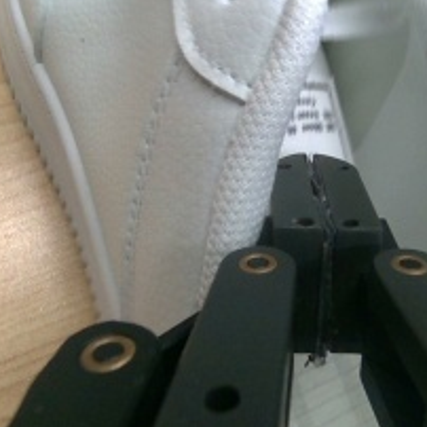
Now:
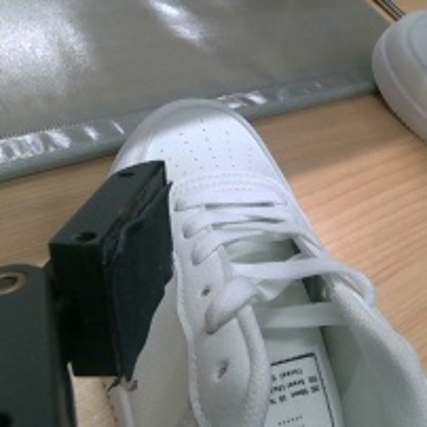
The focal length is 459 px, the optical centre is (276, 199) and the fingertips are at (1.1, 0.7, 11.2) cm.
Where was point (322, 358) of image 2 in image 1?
[336, 97]
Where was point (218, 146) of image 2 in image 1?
out of view
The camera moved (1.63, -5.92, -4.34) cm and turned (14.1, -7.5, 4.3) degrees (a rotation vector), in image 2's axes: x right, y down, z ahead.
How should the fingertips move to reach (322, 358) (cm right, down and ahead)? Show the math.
Match in image 1: (336, 97)
Lens distortion: small
With the camera's turn undone = (336, 97) rotated by (-14.1, 7.5, -4.3) degrees = (393, 204)
Shift in y = 204 − 358 = -154 px
Pixels from centre = 204 − 199 = 5 px
Depth = (focal length × move down − pixels from centre × move ahead) ÷ shift = (459 × (-5.92) − 5 × (-4.34)) ÷ (-154) = (-2717.28 − (-21.7)) ÷ (-154) = -2695.58 ÷ (-154) = 17.5 cm
Right of the camera = (x − centre x) × depth ÷ focal length = (322 − 276) × 17.5 ÷ 459 = 1.8 cm
Down from the camera = (y − centre y) × depth ÷ focal length = (358 − 199) × 17.5 ÷ 459 = 6.1 cm
From the fingertips = (right, down, depth) − fingertips = (1.8, 6.1, 17.5) − (1.1, 0.7, 11.2) = (0.7, 5.4, 6.3) cm
Would the fingertips close on that exact spot? no
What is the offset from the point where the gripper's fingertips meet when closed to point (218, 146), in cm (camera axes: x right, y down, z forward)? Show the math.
Match in image 1: out of view, so can't triangulate
Depth by eye ≈ 22.5 cm
Right of the camera = (x − centre x) × depth ÷ focal length = (218 − 276) × 22.5 ÷ 459 = -2.8 cm
Down from the camera = (y − centre y) × depth ÷ focal length = (146 − 199) × 22.5 ÷ 459 = -2.6 cm
From the fingertips = (right, down, depth) − fingertips = (-2.8, -2.6, 22.5) − (1.1, 0.7, 11.2) = (-3.9, -3.3, 11.3) cm
Would the fingertips close on that exact spot? no
